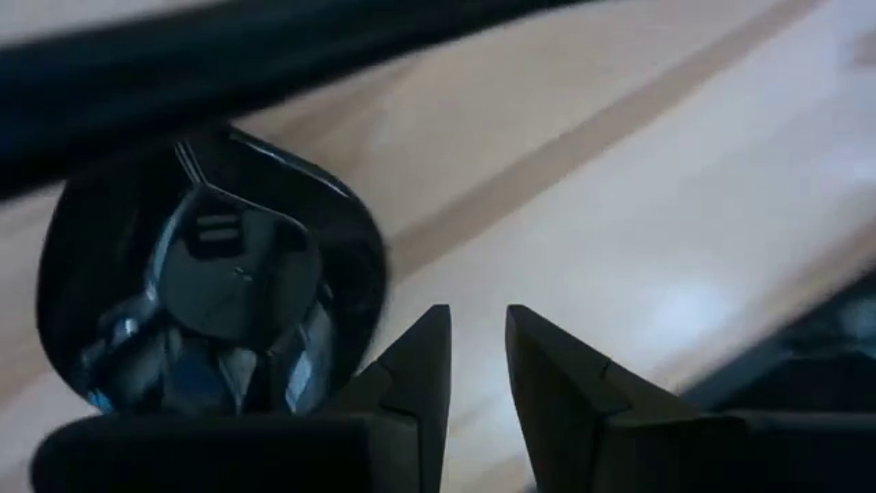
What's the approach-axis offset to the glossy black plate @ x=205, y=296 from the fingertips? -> 18 mm
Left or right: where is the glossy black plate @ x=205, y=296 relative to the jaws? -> left
